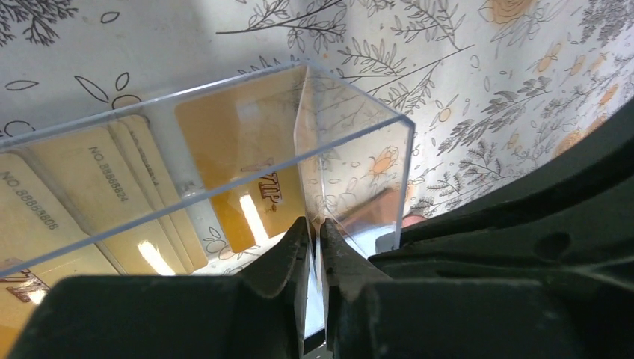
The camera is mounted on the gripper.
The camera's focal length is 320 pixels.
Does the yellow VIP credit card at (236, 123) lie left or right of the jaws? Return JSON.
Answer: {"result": "left"}
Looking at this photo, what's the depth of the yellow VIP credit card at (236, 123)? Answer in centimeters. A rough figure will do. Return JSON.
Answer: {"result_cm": 13}
